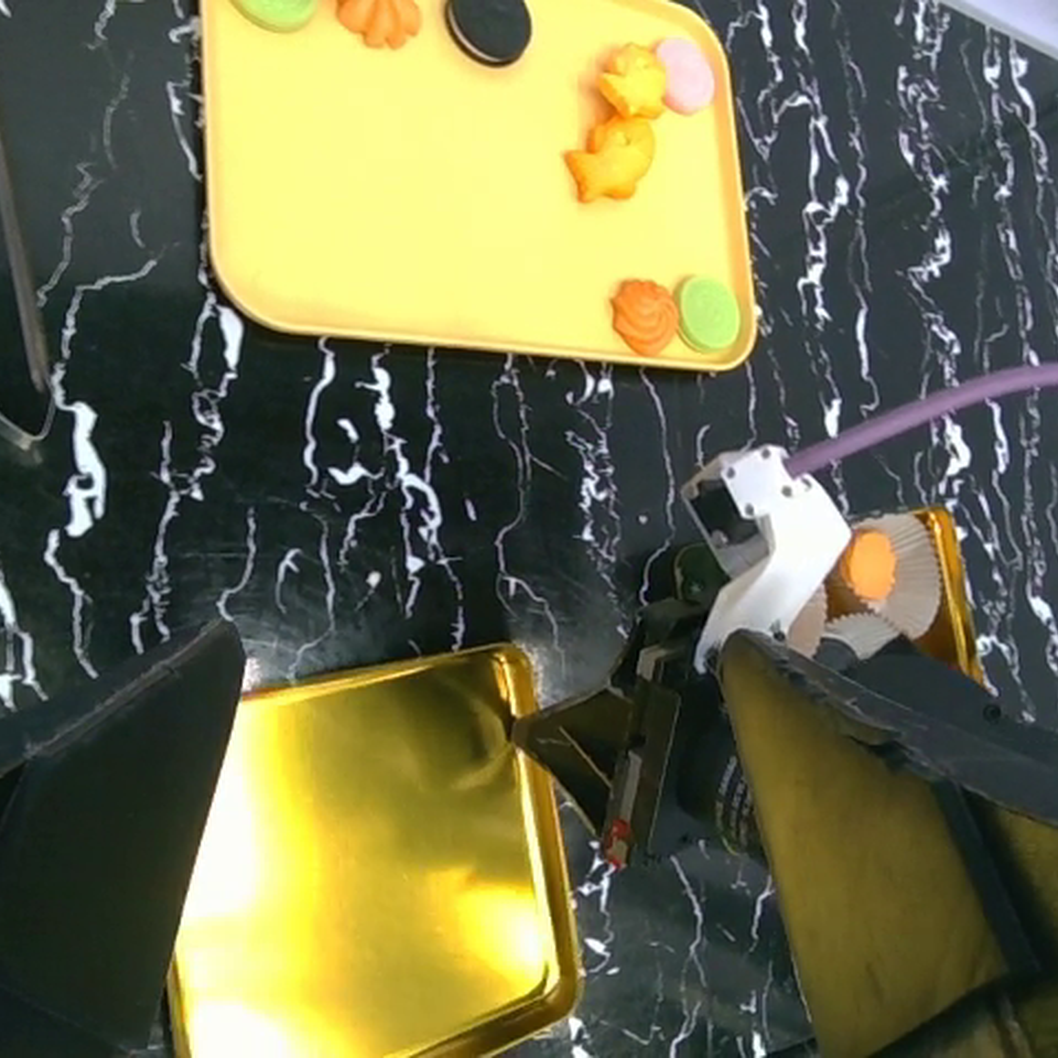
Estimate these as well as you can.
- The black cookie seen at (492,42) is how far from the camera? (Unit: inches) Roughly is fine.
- 17 inches
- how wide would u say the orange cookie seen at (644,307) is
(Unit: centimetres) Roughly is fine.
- 4 centimetres
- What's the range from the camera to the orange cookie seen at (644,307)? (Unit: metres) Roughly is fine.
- 0.46 metres
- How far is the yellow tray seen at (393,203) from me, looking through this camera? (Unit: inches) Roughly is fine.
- 16 inches
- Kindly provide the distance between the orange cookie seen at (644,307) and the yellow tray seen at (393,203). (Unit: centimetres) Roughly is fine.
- 14 centimetres
